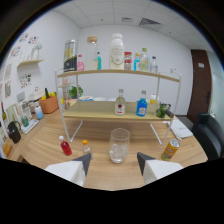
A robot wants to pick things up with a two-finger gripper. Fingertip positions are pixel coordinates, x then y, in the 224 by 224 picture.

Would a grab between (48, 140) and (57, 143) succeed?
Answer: No

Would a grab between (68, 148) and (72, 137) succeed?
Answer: No

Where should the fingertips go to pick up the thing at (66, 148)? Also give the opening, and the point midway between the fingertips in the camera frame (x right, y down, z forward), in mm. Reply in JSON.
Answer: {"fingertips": [[56, 143], [70, 142]], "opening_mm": 66, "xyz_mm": [-199, 124, 303]}

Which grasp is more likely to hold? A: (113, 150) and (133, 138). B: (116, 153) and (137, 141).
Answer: A

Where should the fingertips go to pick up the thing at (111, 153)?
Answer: [[107, 140], [132, 141]]

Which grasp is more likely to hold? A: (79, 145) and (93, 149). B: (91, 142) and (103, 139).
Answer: A

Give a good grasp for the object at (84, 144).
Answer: [[81, 148], [91, 146]]

